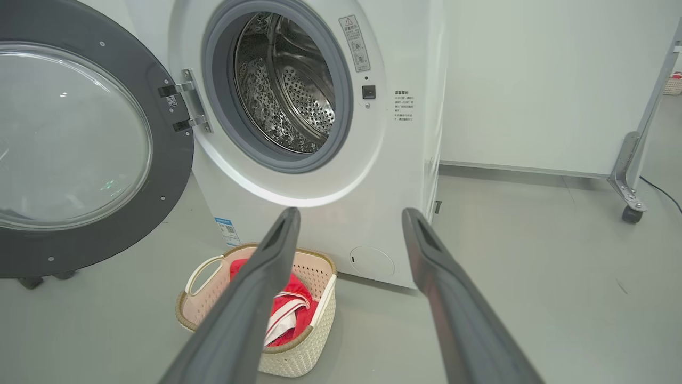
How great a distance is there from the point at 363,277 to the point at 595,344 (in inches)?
20.61

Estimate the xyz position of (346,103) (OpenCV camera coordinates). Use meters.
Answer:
(0.013, -0.200, 0.480)

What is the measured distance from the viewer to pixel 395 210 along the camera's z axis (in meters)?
0.547

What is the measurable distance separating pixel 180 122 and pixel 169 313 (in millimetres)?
504

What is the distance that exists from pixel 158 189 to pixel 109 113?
6.93 inches

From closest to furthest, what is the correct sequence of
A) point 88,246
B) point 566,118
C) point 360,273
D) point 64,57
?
point 64,57 < point 88,246 < point 360,273 < point 566,118

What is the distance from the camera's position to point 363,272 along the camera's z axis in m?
0.690

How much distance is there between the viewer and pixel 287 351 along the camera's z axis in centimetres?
45.1

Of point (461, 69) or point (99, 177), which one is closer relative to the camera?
point (99, 177)

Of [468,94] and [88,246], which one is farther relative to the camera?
[468,94]

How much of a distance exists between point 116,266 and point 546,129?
1.595 m

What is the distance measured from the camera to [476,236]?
841mm

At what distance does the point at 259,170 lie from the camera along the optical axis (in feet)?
2.079

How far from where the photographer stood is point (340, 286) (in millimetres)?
725

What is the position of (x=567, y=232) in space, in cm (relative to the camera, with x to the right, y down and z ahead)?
(70.7, 6.1, 79.4)

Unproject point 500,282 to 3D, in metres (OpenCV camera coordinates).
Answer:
(0.419, 0.181, 0.679)

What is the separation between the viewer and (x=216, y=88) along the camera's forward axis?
0.548 metres

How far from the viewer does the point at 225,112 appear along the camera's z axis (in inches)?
22.50

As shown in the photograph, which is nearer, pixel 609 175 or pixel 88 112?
pixel 88 112

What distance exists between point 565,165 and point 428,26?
918mm

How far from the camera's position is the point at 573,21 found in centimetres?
70.6

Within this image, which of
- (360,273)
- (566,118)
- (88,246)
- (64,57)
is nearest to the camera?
(64,57)

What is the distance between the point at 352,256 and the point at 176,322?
1.624 feet
